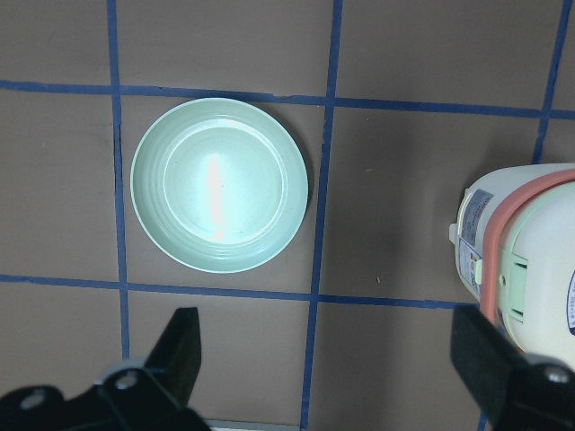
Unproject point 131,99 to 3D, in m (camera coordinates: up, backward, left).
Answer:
(0.132, -0.475, 0.183)

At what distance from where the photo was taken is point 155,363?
0.357 feet

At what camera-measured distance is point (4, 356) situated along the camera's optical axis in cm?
53.5

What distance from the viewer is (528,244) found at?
31.0cm

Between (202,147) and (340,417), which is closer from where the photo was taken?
(202,147)

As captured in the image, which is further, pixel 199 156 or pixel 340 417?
pixel 340 417

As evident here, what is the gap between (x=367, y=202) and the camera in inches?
19.25

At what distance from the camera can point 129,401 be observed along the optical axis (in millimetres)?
95

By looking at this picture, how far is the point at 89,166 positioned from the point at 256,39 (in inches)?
9.59

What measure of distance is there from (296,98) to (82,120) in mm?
249

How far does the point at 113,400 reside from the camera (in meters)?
0.10

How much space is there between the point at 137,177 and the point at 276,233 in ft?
0.57

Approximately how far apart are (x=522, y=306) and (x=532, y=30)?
0.32 meters

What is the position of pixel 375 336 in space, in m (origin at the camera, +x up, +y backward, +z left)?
(-0.152, -0.518, -0.105)

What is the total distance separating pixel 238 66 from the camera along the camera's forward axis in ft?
1.53

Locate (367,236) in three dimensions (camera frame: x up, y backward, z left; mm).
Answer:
(-26, -496, -90)

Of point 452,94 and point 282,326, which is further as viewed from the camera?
point 282,326

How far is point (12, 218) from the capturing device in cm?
50.3

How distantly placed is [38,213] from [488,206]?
50.4 centimetres

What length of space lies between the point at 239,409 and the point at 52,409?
491 mm

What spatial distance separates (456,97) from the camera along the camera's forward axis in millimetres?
467
